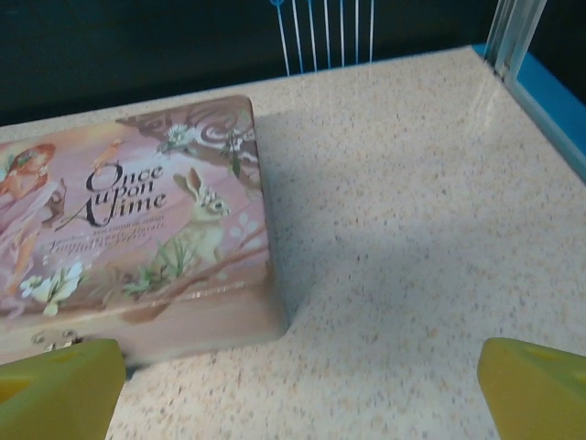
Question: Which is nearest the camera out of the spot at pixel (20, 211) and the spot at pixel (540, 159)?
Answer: spot at pixel (20, 211)

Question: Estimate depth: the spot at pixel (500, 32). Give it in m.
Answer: 0.444

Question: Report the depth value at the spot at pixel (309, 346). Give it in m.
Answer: 0.247

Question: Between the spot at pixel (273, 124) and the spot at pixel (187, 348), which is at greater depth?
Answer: spot at pixel (273, 124)

